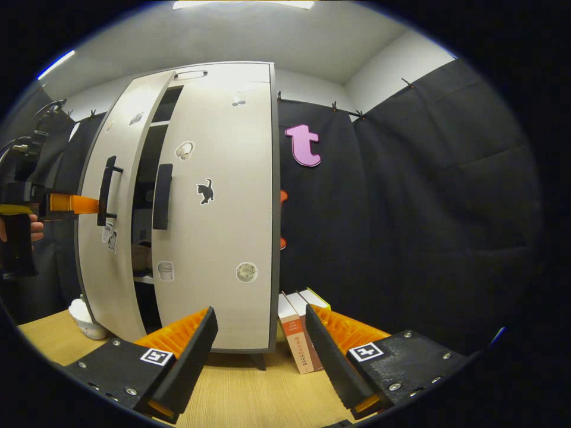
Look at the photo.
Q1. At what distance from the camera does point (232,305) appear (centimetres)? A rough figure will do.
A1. 35 centimetres

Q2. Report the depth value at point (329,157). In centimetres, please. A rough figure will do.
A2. 96 centimetres

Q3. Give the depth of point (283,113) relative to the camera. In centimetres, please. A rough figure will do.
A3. 97 centimetres

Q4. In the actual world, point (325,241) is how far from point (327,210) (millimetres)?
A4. 170 millimetres

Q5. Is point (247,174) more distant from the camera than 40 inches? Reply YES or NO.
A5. NO

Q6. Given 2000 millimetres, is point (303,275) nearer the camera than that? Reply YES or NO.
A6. YES

